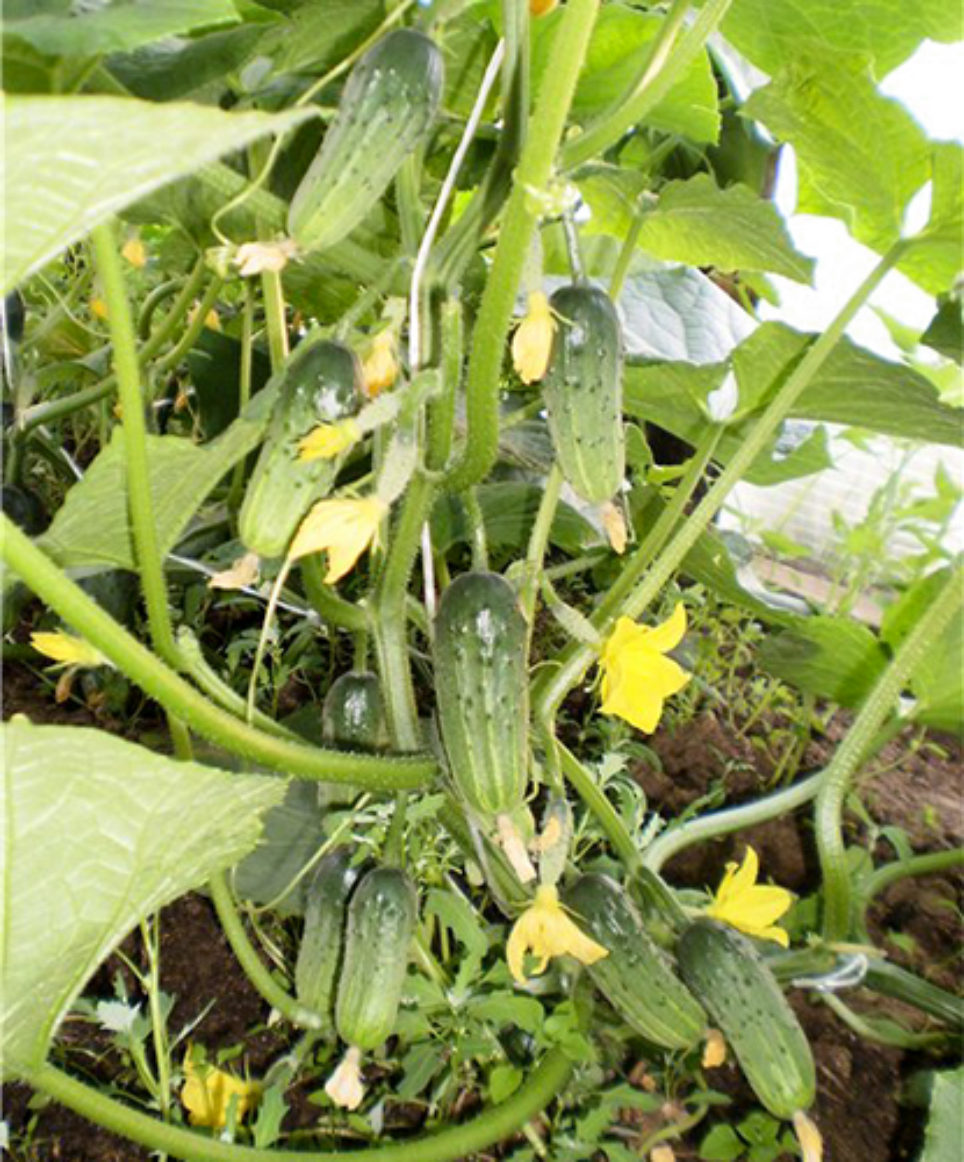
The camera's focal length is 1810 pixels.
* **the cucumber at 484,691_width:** 35 mm
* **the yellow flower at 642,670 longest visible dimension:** 52 mm
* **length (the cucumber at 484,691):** 94 mm
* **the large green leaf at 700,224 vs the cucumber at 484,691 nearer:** the cucumber
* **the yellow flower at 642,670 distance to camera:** 758 mm
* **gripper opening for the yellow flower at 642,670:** 37 mm
